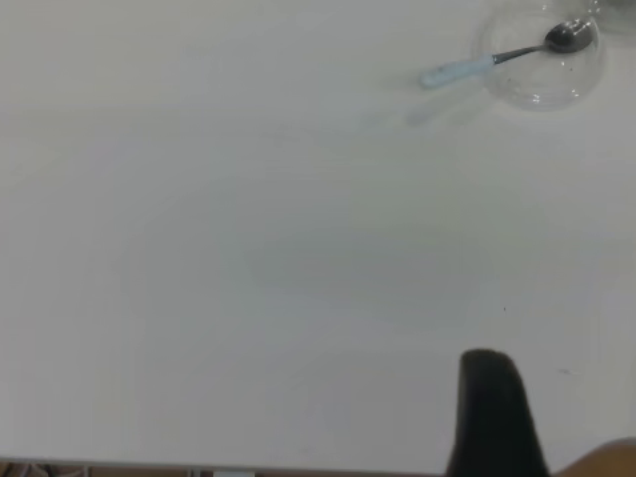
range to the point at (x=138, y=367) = 47.4 centimetres
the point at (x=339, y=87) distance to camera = 54.8 centimetres
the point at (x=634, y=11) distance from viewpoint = 55.2 centimetres
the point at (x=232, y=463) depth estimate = 44.9 centimetres
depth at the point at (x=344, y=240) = 50.2 centimetres
